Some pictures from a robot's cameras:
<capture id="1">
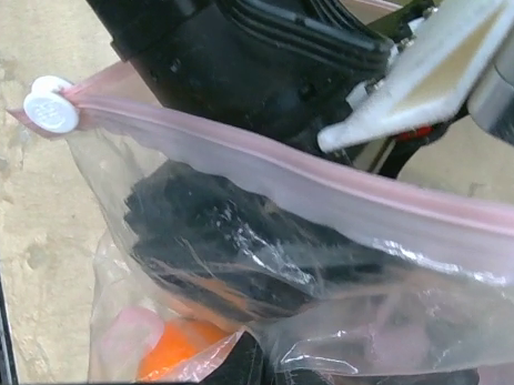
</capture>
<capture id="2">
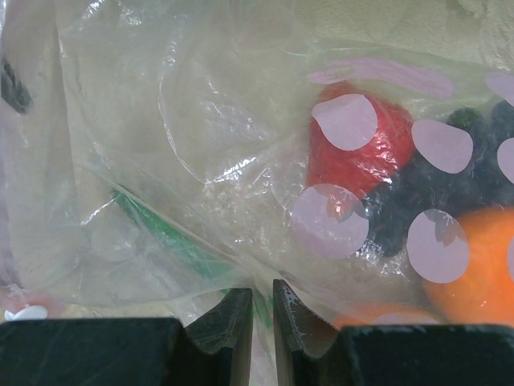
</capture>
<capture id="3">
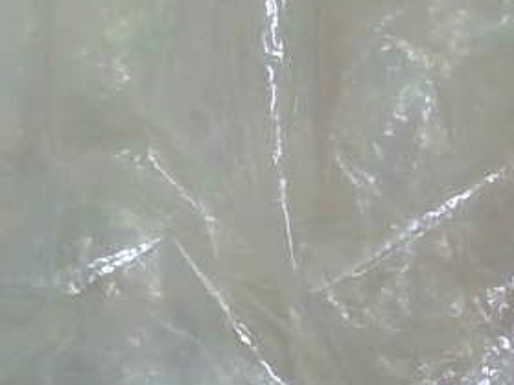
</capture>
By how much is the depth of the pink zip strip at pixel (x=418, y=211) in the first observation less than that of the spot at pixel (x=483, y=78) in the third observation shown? 9.3 centimetres
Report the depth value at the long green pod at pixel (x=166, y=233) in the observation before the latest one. ~21.4 centimetres
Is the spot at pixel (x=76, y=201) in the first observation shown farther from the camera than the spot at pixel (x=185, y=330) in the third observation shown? yes
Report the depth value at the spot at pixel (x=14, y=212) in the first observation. ~27.2 centimetres
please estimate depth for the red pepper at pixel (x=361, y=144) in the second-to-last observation ~14.0 centimetres
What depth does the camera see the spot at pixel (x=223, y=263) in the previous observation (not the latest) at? ~20.3 centimetres
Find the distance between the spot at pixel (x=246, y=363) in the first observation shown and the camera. ~10.5 centimetres
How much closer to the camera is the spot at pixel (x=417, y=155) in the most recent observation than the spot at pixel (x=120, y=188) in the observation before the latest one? 3.1 centimetres
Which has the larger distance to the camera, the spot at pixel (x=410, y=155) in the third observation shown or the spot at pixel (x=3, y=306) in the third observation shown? the spot at pixel (x=3, y=306) in the third observation shown
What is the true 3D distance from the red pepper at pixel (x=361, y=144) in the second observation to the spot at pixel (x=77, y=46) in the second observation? ~20.0 centimetres
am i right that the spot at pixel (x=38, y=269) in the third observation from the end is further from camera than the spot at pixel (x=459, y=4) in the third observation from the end yes
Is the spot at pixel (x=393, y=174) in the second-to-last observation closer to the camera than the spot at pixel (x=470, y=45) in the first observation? no
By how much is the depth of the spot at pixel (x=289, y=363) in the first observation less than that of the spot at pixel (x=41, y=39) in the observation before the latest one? 11.9 centimetres
